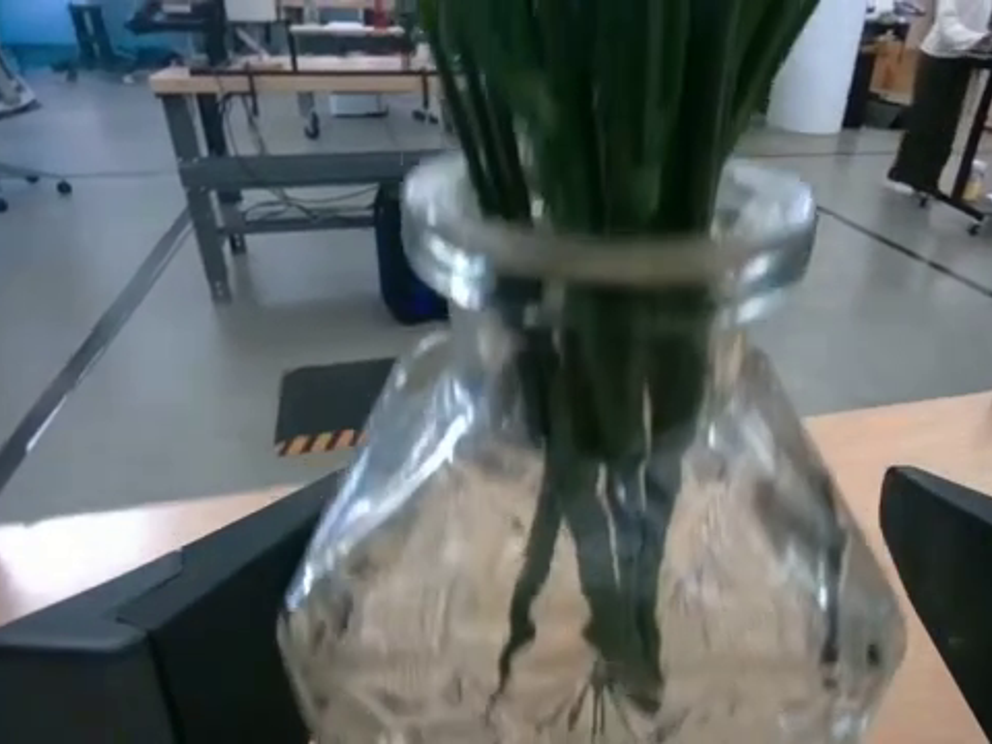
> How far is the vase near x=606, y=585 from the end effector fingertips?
0.033 metres
